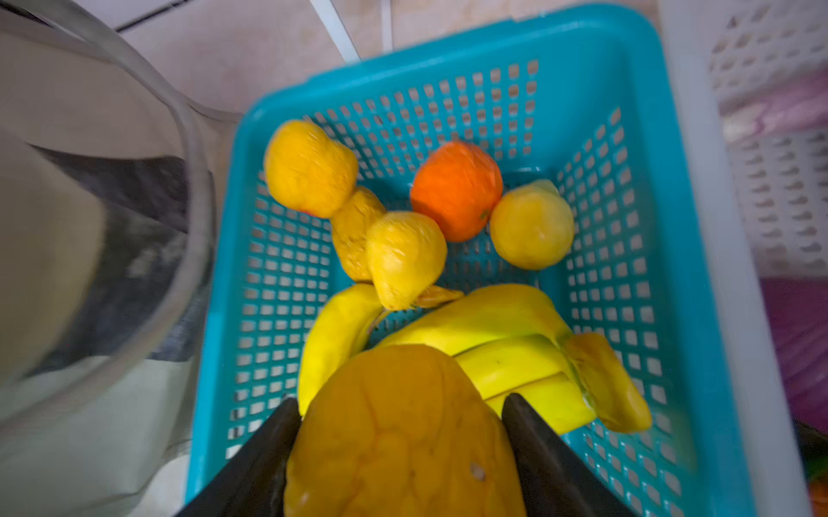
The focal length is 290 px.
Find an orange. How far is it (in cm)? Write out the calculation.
Pixel: (455, 190)
Edges: (427, 161), (490, 217)
Span in the image = √((490 − 427)² + (217 − 161)²) = 84 px
True span ≈ 5.9 cm
Distance = focal length × true span / span in the image = 290 × 5.9 / 84 = 20.4 cm
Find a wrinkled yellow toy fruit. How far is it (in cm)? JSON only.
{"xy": [403, 438], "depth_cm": 7.2}
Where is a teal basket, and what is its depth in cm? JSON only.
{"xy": [672, 224], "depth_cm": 12.1}
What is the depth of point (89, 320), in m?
0.164
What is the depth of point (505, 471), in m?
0.073
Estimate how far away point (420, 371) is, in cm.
8.5
